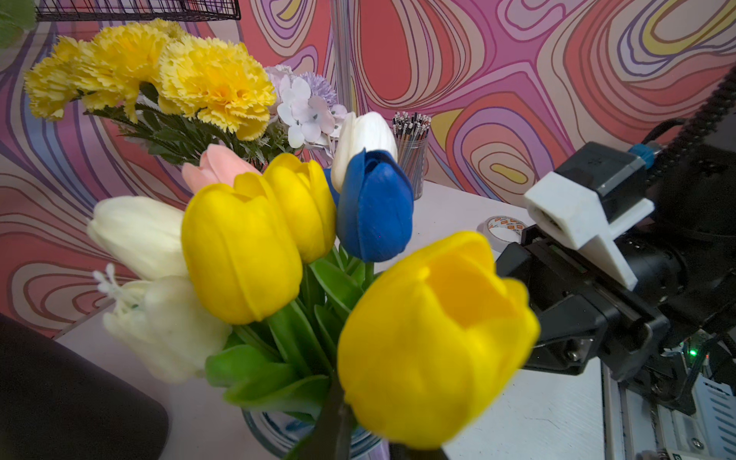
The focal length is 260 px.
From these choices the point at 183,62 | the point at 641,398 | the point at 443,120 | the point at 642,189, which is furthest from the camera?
the point at 443,120

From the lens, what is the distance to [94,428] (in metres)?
0.225

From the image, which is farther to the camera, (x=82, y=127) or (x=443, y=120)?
(x=443, y=120)

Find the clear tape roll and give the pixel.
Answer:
(502, 229)

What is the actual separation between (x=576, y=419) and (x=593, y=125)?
0.517 metres

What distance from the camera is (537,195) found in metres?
0.152

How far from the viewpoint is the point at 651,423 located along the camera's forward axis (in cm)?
30.1

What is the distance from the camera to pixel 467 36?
572 millimetres

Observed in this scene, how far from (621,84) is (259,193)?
2.245 feet

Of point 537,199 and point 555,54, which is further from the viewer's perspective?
point 555,54

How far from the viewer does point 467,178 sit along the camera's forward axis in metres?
0.745

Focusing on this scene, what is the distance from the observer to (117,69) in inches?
6.70

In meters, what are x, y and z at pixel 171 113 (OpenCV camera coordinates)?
(-0.151, -0.080, 0.195)

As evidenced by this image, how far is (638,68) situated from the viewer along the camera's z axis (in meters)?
0.457

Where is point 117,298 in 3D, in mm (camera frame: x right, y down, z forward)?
(-90, 24, 91)

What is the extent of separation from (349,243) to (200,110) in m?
0.149

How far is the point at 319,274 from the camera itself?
11.4 centimetres

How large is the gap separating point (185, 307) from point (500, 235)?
55.5 cm
